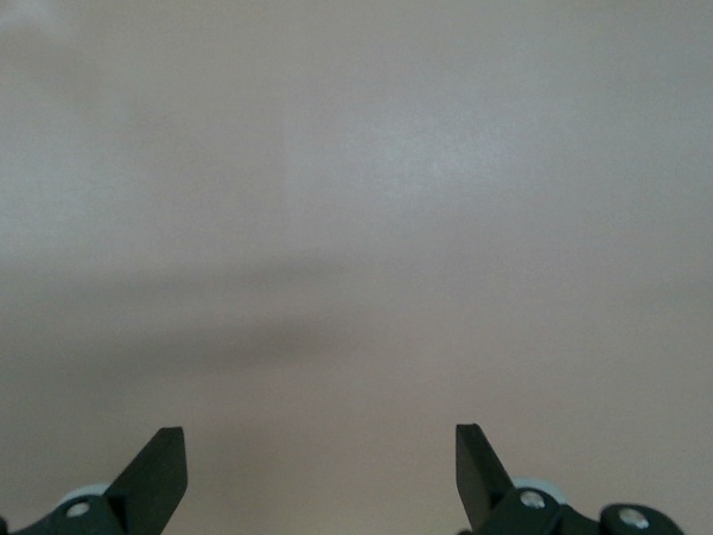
Prompt: In this picture, how far from the camera is the surface at column 127, row 160? No need to be exact.
Response: About 60 cm

Prompt: How far from the camera would you say the surface at column 394, row 293 is? No need to be exact.
Response: About 63 cm

Prompt: The surface at column 156, row 426 — depth? No need to be exact.
Response: About 65 cm

Prompt: what depth is the surface at column 547, row 171 at
No need to be exact.
Response: About 60 cm

Prompt: What's the camera's distance to the surface at column 216, row 150? No need to be exact.
Response: About 60 cm

Prompt: the depth at the surface at column 115, row 420? No need to be exact.
Response: About 65 cm

Prompt: Measure the surface at column 476, row 420 to the surface at column 156, row 426, straight line. No need to be exact.
Response: About 46 cm

